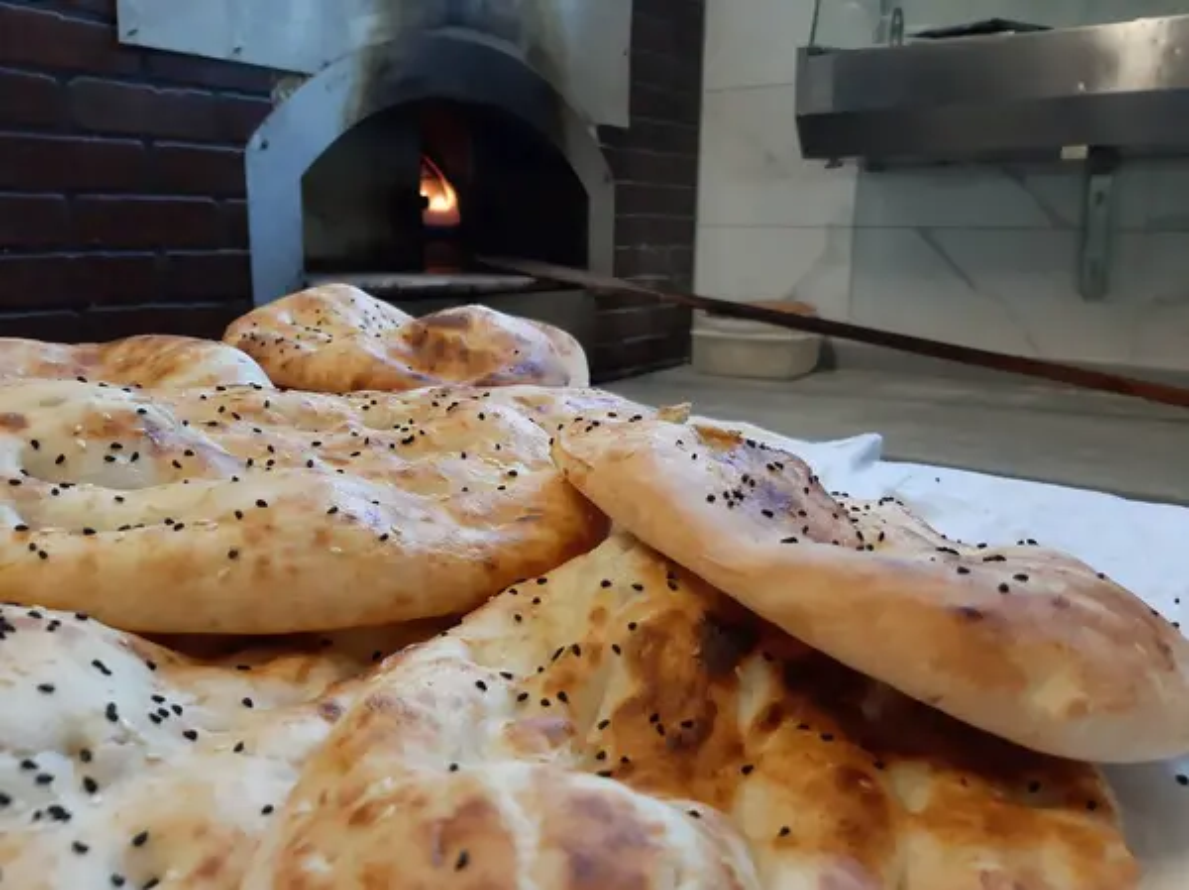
<question>What's the range from the camera to the concrete oven surround at column 389, row 90?
A) 5.4 feet
B) 16.0 feet
C) 9.3 feet</question>
<answer>C</answer>
<question>the depth at the red brick at column 163, row 111?
A) 8.3 feet
B) 12.9 feet</question>
<answer>A</answer>
